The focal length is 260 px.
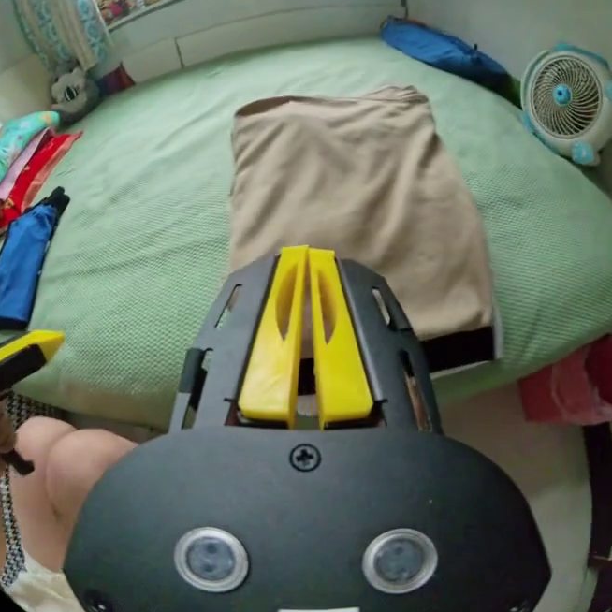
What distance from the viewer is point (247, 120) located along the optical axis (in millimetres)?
265

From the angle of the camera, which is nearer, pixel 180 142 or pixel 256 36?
pixel 180 142

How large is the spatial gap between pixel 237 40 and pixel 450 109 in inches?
49.94

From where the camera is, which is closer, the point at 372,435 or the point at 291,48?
the point at 372,435

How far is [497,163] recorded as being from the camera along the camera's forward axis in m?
0.353

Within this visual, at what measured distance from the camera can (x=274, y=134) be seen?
0.257 meters

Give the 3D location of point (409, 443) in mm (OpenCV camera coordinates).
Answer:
(22, 31, 51)

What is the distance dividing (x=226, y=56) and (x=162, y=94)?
468 mm

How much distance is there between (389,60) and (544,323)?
3.244 feet

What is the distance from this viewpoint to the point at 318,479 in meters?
0.047

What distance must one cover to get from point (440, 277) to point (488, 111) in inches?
23.42

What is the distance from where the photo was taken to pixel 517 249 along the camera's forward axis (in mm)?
292

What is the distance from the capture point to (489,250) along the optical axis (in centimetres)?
29.9

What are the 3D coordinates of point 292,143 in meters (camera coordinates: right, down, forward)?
(-0.017, -0.180, 0.254)

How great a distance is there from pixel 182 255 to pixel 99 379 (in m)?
0.234

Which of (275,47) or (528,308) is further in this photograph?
(275,47)

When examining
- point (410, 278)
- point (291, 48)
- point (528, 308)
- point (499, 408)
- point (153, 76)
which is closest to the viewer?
point (410, 278)

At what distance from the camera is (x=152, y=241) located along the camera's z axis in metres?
0.395

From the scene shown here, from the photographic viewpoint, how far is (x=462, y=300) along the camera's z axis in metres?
0.217

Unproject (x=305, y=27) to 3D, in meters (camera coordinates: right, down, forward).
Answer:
(-0.019, -1.441, 0.857)

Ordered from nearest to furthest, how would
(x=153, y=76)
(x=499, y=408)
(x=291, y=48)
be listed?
(x=499, y=408)
(x=291, y=48)
(x=153, y=76)

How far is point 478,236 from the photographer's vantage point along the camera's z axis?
0.226 metres

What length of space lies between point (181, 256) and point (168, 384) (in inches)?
7.34
